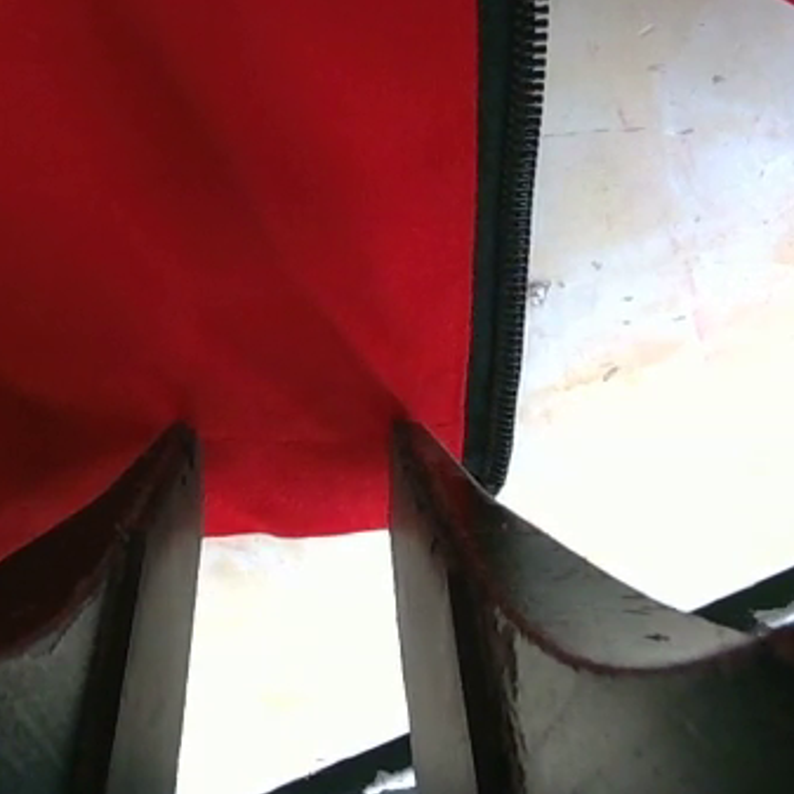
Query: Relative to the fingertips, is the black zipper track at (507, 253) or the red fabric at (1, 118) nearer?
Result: black zipper track
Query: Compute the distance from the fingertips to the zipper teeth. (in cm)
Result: 6.8
